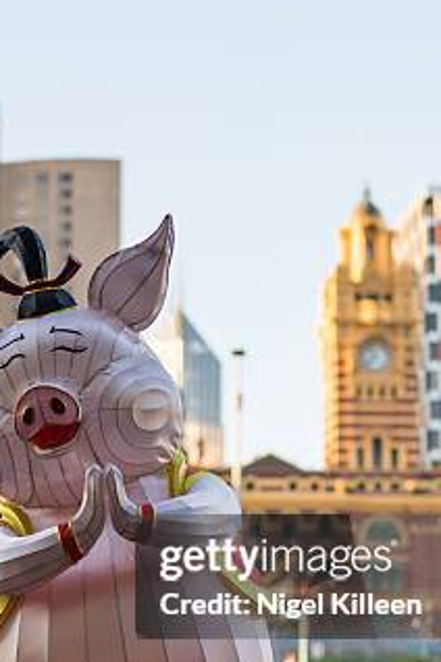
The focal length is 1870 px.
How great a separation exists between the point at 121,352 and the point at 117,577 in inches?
49.3

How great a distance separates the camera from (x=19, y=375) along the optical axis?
10.4 metres

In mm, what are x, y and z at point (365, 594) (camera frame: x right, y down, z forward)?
(737, 1342, 9512)

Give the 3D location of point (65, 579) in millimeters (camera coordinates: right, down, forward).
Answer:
(-846, 1356, 10186)

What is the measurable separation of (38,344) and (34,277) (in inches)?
26.0

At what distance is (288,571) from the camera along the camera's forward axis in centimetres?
1008

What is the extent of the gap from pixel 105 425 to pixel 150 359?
51cm

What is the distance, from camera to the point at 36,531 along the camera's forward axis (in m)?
10.5

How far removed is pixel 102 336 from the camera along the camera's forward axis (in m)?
10.4

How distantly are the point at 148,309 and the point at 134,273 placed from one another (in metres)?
0.23

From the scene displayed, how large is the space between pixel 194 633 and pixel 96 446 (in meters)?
1.16

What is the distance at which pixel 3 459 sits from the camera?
10.5 meters

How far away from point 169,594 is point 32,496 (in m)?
0.95

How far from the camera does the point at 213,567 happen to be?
10393mm

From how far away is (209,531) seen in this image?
1021cm

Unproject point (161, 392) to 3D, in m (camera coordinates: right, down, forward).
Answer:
(-0.33, 0.34, 10.47)

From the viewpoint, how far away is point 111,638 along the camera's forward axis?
10.1 meters

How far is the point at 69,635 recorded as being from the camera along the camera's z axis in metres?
10.1
